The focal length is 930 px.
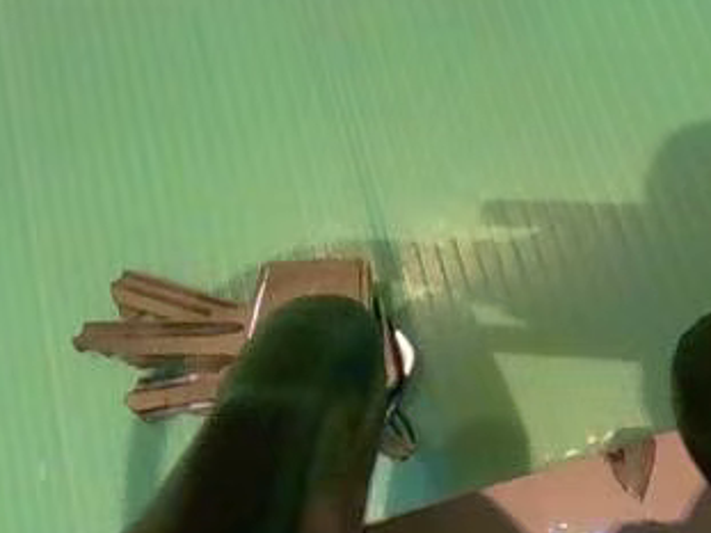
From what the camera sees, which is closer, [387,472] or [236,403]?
[236,403]

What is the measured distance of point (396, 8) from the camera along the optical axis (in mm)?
151

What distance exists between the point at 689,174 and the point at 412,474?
0.059 metres

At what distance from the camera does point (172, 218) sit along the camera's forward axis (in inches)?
6.05

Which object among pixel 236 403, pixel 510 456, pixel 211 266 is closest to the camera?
pixel 236 403

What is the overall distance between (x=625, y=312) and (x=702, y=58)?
0.133 feet

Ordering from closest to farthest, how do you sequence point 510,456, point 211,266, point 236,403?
point 236,403 → point 510,456 → point 211,266

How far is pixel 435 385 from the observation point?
0.134 metres

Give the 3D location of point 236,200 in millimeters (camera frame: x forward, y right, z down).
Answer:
(151, -19, -11)

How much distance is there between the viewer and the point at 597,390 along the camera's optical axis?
0.414ft

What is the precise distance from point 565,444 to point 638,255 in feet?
0.096

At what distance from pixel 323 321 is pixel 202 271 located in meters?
0.054

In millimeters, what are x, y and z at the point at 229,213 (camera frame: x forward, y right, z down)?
(151, -20, -8)

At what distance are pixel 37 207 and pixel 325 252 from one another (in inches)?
2.07

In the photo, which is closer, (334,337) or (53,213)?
(334,337)

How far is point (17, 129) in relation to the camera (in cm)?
16.8

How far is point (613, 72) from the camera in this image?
137mm

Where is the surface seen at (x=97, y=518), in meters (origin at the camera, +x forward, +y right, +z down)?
(0.145, -0.039, 0.038)

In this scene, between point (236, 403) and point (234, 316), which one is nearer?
point (236, 403)

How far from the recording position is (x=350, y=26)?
15.3 cm

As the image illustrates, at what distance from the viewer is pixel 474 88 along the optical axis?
0.143 meters

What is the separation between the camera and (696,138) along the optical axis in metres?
0.130

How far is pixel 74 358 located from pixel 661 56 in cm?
10.4
